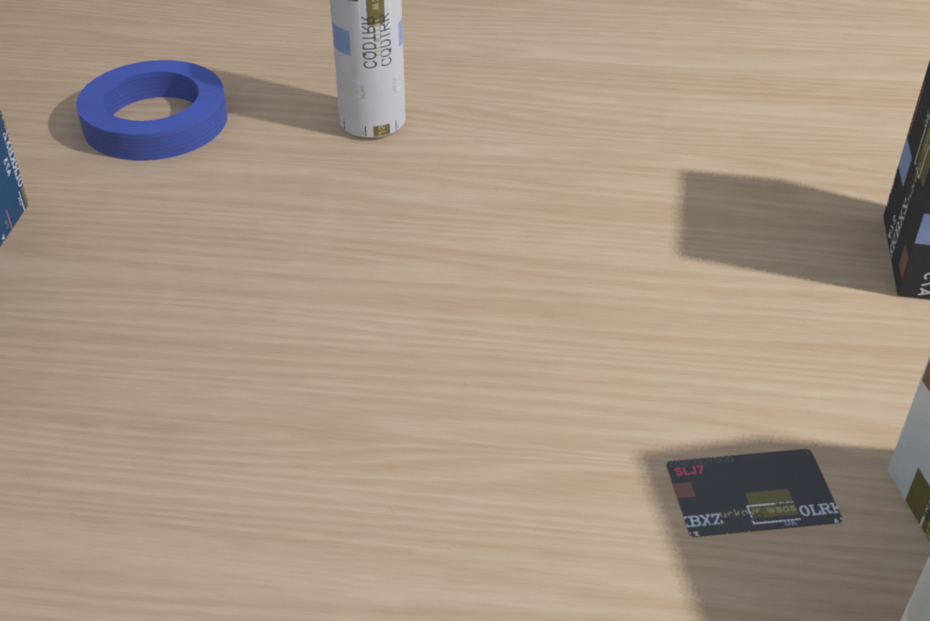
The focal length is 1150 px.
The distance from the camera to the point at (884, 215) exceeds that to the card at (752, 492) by 192 mm.
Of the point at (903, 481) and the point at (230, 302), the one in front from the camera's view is the point at (903, 481).
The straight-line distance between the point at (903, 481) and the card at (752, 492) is 83 mm.
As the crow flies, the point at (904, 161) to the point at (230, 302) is 469 mm.
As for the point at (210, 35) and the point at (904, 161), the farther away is the point at (210, 35).
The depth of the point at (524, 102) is 959 mm.
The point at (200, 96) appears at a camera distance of 917 mm.
